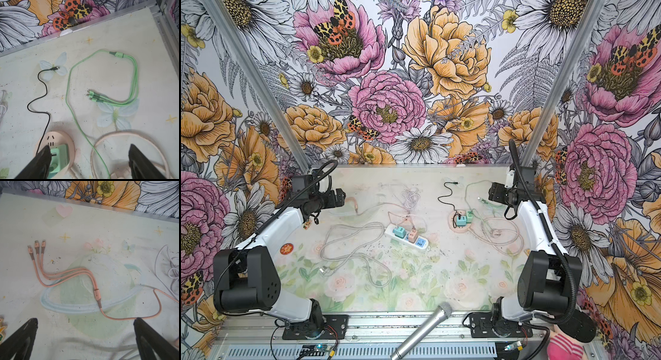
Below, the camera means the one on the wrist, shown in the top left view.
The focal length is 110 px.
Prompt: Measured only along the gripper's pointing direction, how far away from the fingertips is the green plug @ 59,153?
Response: 6.9 centimeters

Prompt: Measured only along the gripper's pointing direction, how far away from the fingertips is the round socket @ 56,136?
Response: 12.3 centimeters

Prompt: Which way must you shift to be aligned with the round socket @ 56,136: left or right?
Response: Left

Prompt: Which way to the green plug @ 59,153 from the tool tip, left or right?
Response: Left

